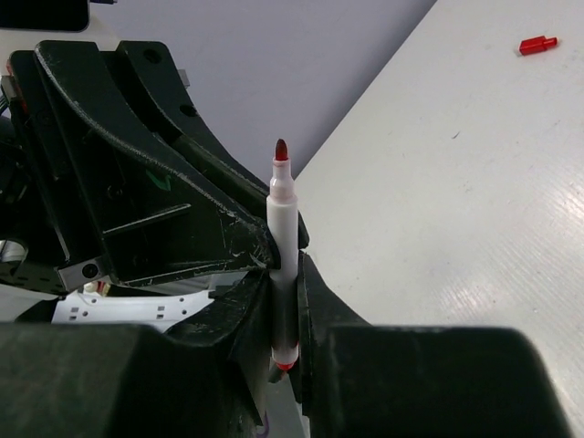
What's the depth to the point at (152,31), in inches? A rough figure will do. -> The depth is 20 inches.
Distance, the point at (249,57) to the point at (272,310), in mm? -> They're about 525 millimetres apart.
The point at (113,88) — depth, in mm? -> It's roughly 138 millimetres from the lens.
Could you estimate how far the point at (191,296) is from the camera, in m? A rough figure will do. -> Close to 0.46 metres.
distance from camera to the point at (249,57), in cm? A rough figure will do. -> The camera is 56 centimetres from the point at (249,57).
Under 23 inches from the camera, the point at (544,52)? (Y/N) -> Y
